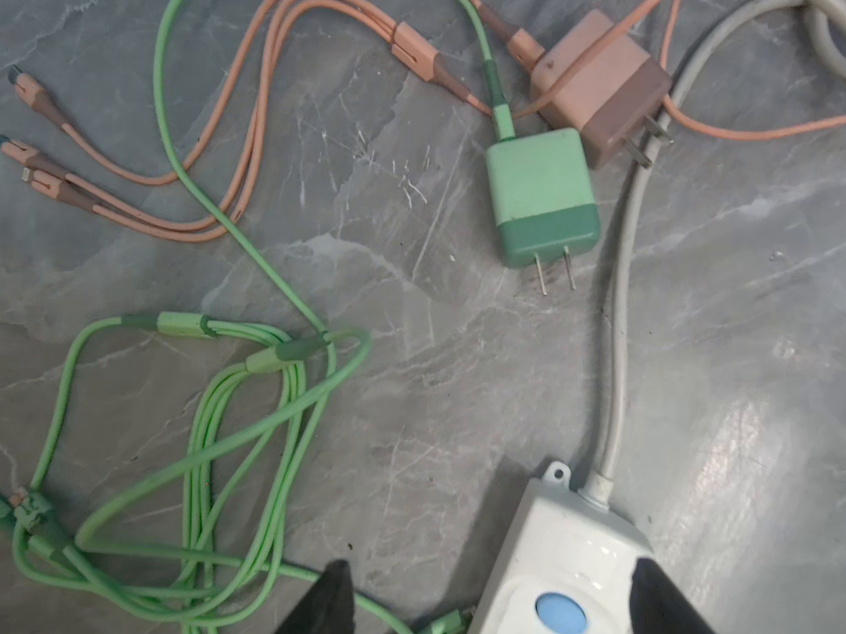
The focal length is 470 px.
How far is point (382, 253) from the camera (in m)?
0.217
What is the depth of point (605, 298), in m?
0.212
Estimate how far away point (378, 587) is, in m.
0.208
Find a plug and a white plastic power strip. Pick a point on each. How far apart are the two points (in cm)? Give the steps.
Plug: at (544, 203), depth ≈ 18.8 cm
White plastic power strip: at (548, 628), depth ≈ 17.6 cm
Gap across the image ≈ 15.3 cm
Depth gap = 18.8 - 17.6 = 1.2 cm
Total distance = sqrt(gap across the image^2 + depth gap^2) = sqrt(15.3^2 + 1.2^2) = 15.3 cm
